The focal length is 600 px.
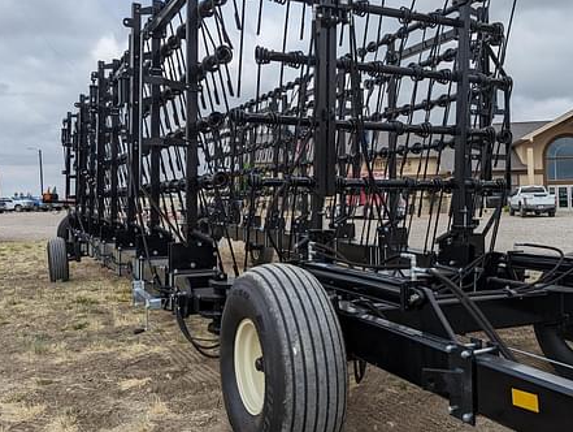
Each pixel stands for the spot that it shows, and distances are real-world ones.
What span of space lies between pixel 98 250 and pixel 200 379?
477cm

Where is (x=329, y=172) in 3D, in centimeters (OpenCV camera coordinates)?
(29, -30, 407)

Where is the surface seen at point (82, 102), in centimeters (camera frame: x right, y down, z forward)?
(-345, -193, 1025)

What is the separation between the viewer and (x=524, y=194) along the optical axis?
27.3m

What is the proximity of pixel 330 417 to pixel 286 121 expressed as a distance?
8.30ft

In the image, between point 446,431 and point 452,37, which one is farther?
point 452,37

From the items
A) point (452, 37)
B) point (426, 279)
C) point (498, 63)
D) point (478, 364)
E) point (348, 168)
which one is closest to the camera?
point (478, 364)

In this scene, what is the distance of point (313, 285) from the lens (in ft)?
8.61

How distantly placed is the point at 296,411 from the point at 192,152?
2739 mm

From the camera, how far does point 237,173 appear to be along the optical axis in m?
4.77

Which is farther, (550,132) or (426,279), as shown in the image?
(550,132)

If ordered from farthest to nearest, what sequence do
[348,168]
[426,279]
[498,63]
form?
[348,168]
[498,63]
[426,279]

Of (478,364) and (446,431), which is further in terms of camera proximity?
(446,431)

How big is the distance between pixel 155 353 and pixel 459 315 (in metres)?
2.65

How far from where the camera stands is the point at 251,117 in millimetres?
4199

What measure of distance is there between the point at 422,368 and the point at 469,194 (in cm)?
292

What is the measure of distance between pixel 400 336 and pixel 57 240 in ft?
25.1

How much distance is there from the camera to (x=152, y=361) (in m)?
4.51

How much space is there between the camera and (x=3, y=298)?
738 centimetres

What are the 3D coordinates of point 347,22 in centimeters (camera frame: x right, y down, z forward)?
(42, -134, 412)

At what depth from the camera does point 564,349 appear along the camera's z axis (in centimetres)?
367

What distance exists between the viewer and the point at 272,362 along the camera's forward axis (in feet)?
7.98

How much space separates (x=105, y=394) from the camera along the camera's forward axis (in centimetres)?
381
